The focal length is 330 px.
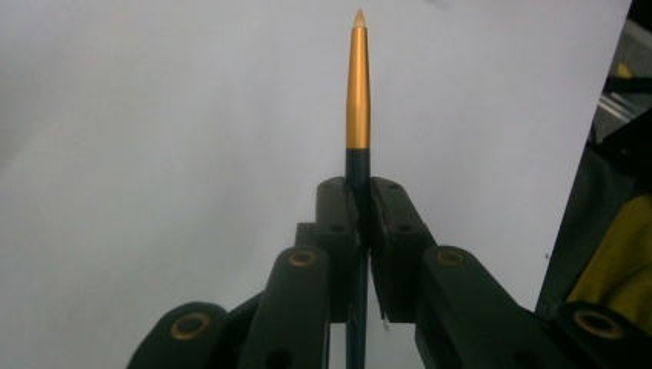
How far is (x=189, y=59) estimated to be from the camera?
0.530ft

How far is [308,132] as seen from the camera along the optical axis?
0.17 metres

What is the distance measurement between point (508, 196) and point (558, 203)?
3.3 centimetres

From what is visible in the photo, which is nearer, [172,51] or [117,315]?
[117,315]

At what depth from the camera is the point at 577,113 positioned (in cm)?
20.6

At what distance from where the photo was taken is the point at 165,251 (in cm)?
13.8

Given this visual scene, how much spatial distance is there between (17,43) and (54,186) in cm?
6.9

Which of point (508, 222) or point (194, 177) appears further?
point (508, 222)

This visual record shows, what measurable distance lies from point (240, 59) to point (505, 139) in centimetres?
15.1

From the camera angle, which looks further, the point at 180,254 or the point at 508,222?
the point at 508,222

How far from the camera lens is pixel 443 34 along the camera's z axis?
0.655 ft

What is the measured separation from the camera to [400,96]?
0.596 ft

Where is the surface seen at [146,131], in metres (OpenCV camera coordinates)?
(-0.080, -0.024, 0.149)

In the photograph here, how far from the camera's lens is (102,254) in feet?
0.43

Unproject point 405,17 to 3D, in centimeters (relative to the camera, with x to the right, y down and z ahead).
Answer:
(4.7, -9.9, 19.7)

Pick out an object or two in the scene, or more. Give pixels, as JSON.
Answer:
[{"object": "slim eyeliner-style brush", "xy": [357, 85]}]

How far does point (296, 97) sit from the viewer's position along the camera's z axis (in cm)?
16.8

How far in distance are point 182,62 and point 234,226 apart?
8.4 cm
